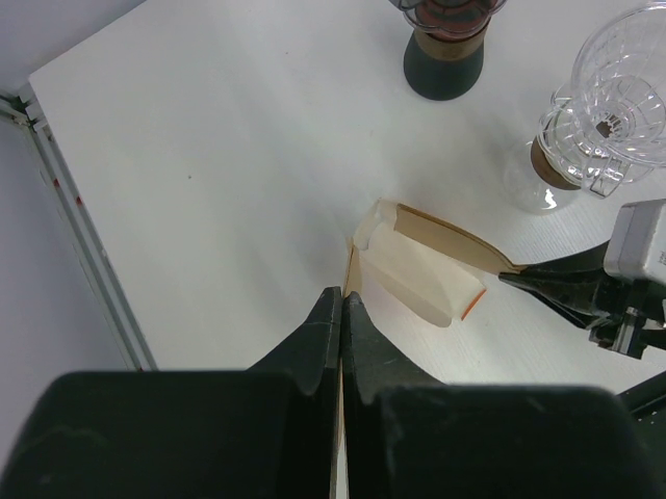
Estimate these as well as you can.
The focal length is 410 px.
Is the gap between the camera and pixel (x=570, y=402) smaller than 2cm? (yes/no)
No.
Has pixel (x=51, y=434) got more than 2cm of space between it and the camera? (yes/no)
Yes.
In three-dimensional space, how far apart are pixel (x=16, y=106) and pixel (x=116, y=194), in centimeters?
23.1cm.
